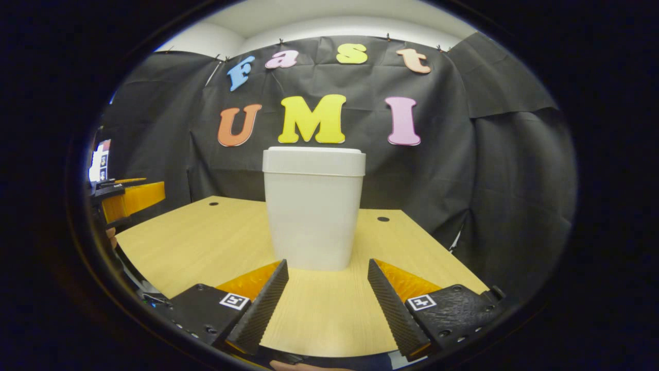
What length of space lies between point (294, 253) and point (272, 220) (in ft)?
0.330

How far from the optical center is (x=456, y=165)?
0.659 metres

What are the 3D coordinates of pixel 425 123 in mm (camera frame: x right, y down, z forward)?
(470, -385, 657)

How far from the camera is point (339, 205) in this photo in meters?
0.304

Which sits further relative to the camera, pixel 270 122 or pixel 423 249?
pixel 270 122

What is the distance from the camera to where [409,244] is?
0.470m

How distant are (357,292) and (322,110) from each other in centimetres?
84.4

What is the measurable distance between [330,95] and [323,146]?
0.326 metres

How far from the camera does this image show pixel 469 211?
650 mm

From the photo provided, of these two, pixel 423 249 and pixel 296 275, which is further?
pixel 423 249

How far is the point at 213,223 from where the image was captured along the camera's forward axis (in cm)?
51.3

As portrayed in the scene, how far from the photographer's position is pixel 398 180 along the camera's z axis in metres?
0.763

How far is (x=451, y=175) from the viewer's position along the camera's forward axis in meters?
0.679

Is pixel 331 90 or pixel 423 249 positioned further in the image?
pixel 331 90

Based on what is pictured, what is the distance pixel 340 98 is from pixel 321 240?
2.504 feet

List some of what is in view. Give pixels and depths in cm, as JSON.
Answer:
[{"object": "desk", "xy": [205, 242], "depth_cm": 37.4}]

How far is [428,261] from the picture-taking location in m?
0.363

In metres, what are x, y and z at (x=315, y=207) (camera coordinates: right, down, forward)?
(-0.029, 0.034, 0.305)
